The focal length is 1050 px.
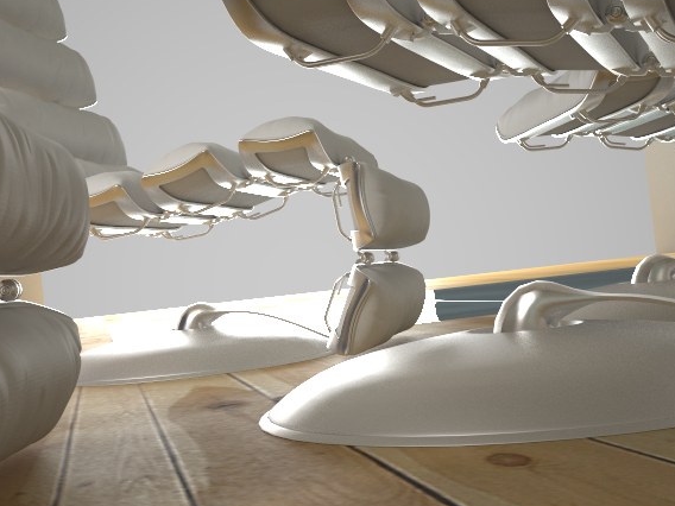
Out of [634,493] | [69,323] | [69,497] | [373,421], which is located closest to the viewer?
[634,493]

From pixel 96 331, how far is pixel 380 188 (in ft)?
9.15

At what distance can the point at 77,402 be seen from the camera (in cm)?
144

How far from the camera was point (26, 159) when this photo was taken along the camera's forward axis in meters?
0.76

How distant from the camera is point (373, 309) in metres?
1.57

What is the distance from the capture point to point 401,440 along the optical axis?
2.73ft

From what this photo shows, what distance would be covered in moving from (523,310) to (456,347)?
9 centimetres

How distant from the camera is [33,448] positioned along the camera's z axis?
1.03 m

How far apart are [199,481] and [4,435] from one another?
0.47 feet

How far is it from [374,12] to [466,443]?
359 mm

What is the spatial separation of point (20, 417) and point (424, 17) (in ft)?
1.57

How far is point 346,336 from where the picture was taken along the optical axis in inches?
61.6

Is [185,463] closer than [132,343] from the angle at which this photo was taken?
Yes

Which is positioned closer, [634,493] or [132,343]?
[634,493]

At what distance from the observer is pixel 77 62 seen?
6.96 ft

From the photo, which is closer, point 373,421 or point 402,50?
point 373,421

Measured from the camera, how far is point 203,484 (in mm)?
756

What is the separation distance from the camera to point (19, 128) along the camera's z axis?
78cm

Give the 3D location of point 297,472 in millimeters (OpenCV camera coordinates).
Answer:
(-29, 159, 765)

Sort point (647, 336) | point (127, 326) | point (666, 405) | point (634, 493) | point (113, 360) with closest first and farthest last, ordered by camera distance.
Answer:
point (634, 493), point (666, 405), point (647, 336), point (113, 360), point (127, 326)

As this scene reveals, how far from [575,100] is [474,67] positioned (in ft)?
1.76

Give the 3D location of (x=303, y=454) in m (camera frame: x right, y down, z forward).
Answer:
(-0.03, 0.16, 0.84)

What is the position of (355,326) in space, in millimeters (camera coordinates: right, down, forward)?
(27, 108, 1566)
